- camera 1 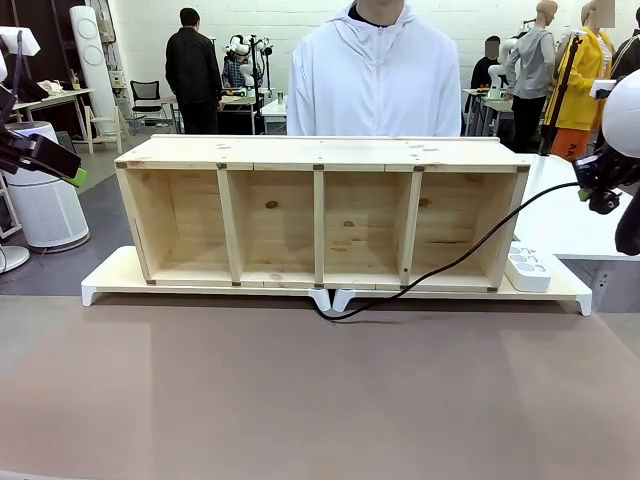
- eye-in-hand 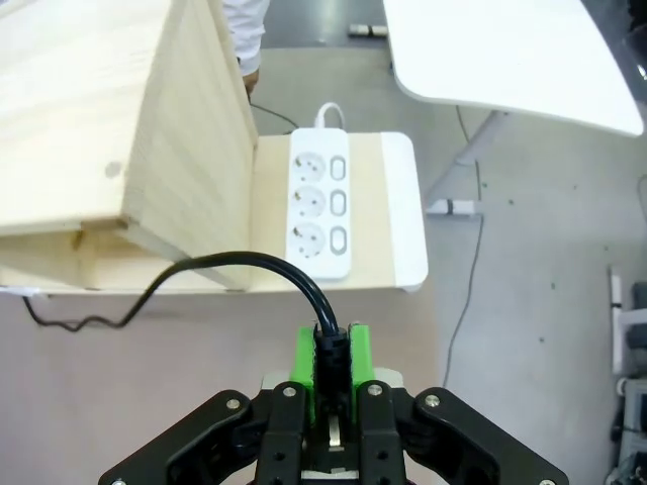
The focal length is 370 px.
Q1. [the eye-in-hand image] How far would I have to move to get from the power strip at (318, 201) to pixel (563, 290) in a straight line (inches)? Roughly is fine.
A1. Roughly 57 inches.

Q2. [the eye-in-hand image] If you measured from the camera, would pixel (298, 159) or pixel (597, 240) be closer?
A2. I'd say pixel (298, 159).

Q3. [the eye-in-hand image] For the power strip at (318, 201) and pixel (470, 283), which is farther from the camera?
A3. Pixel (470, 283) is further.

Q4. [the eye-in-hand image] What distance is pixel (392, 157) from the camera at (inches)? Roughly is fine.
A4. 18 inches, roughly.

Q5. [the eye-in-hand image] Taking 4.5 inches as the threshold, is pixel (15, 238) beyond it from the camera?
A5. yes

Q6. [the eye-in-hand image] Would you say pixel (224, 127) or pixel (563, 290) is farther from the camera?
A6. Pixel (563, 290), I'd say.

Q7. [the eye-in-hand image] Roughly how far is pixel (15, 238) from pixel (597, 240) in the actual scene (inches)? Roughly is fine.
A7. approx 78 inches

